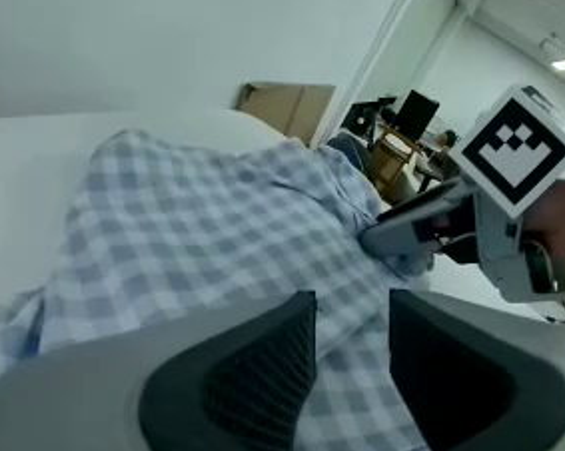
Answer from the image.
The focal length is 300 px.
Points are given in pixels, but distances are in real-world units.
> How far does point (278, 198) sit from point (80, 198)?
0.139m
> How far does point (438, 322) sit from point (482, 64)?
4.980m
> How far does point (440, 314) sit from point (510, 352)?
0.029m
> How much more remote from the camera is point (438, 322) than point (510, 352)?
0.024m
